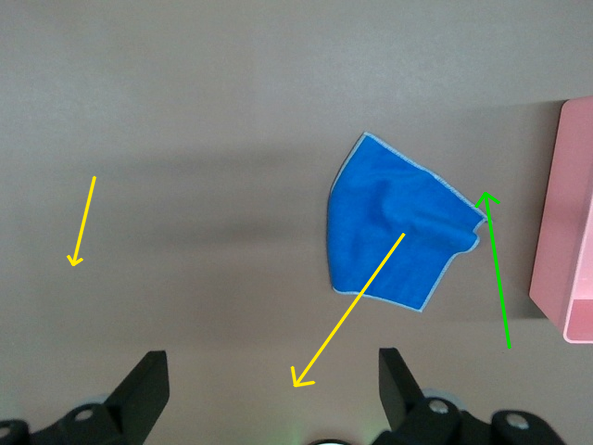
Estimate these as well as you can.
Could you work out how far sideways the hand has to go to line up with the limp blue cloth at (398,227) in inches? right 6.4
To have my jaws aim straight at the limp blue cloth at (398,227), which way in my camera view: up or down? up
